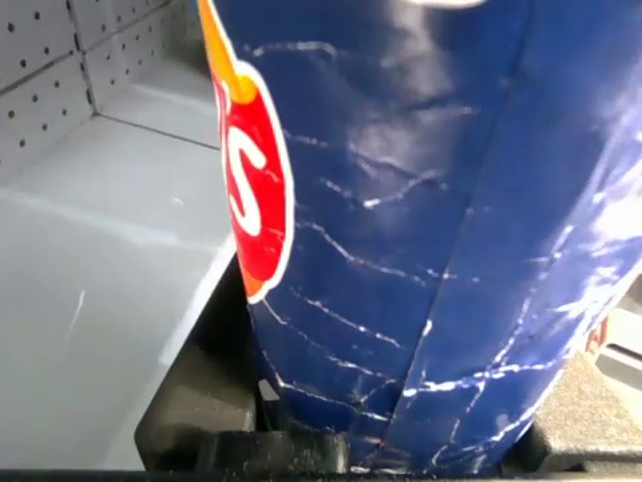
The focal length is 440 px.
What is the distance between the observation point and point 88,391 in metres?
0.211

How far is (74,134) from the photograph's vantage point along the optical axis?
32.6cm

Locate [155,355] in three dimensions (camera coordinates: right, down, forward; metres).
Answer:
(-0.086, 0.060, 0.230)

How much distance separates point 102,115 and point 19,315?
18.5 centimetres

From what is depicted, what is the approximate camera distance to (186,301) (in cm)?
25.4

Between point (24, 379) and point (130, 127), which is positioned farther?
point (130, 127)

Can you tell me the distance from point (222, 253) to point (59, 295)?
0.307 feet

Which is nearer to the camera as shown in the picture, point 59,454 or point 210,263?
point 59,454

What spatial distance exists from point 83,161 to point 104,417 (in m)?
0.185

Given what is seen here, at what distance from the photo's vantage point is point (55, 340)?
22.3 centimetres

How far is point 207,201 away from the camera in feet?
1.017

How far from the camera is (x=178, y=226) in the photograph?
0.942 ft

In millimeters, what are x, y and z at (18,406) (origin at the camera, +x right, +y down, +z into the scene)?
(-139, 76, 200)

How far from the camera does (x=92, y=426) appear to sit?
20.2 centimetres

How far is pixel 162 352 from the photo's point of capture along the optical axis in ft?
0.760

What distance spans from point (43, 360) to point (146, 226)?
0.097m

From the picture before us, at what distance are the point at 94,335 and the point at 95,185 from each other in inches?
4.51

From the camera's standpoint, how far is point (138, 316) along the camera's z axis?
9.48 inches

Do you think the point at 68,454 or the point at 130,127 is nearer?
the point at 68,454

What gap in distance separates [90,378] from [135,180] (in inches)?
5.70

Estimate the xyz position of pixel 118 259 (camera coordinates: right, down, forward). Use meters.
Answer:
(-0.120, 0.011, 0.261)
